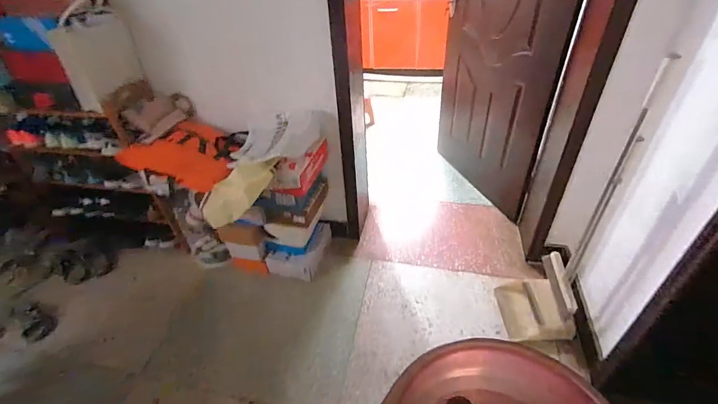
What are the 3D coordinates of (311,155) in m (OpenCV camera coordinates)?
(-0.191, -0.189, 1.469)

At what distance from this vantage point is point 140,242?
6.749 ft

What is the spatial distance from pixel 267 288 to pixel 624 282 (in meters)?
1.483

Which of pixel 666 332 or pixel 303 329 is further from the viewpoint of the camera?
pixel 303 329

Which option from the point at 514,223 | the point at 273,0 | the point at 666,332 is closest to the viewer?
the point at 666,332

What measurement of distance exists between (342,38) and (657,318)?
1.335 metres

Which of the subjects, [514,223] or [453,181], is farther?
[453,181]

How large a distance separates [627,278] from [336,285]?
3.887 feet

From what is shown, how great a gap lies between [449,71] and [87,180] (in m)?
2.034

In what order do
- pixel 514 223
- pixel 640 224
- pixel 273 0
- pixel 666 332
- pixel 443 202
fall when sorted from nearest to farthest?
pixel 666 332 → pixel 640 224 → pixel 273 0 → pixel 514 223 → pixel 443 202

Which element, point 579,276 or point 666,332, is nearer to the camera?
point 666,332

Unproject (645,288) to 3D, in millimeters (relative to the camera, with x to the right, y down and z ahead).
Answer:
(858, 261, 1089)

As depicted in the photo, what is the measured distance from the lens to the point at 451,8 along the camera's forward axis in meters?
1.966

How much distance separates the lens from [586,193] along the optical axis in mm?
1449

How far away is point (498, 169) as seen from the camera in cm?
200.6

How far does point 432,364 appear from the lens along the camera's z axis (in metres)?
0.606

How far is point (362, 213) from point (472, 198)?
0.738 m

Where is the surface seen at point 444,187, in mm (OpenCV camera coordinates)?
(547, -89, 2315)

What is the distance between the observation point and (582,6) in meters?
1.344

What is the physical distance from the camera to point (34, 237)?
1.946 meters

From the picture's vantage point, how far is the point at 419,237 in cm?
197.7

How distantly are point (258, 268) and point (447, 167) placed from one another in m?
1.460
